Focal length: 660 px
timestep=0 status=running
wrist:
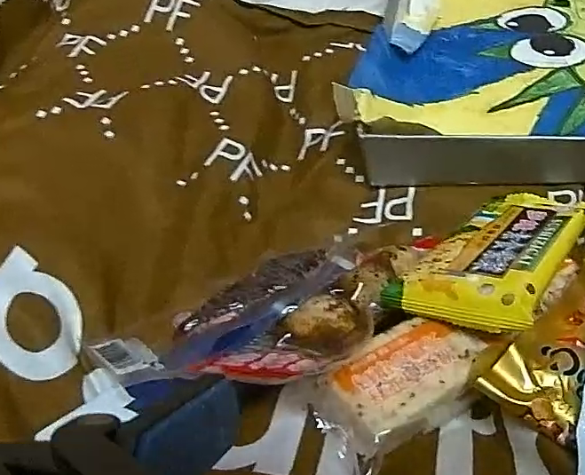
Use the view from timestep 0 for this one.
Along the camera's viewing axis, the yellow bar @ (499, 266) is 9.3in out.
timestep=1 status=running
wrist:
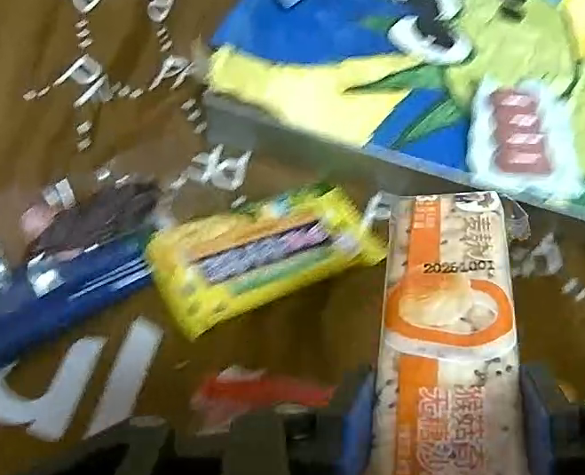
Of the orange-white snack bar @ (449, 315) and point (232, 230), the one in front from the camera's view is the orange-white snack bar @ (449, 315).
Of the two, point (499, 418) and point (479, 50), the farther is point (479, 50).
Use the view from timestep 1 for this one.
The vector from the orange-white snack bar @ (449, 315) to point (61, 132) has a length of 9.7in.
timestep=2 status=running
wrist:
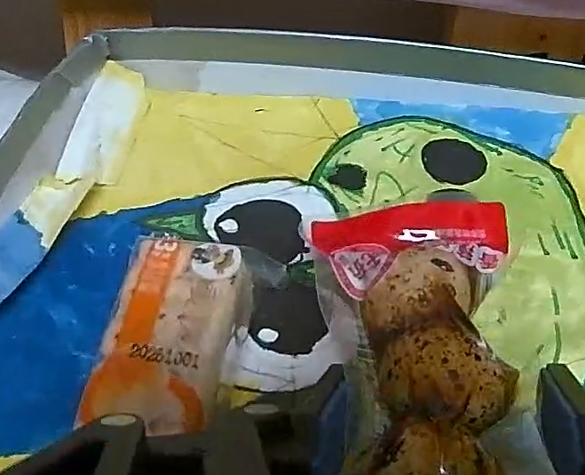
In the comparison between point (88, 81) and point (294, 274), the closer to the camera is point (294, 274).
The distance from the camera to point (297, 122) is 10.3in.
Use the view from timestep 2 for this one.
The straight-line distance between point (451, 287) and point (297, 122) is 4.9in.
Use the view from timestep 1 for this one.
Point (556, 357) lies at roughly 11.9in from the camera.
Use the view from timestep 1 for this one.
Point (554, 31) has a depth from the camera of 17.2in.
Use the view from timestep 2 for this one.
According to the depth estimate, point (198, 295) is 7.0in from the camera.
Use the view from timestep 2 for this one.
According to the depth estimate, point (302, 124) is 10.2in from the camera.
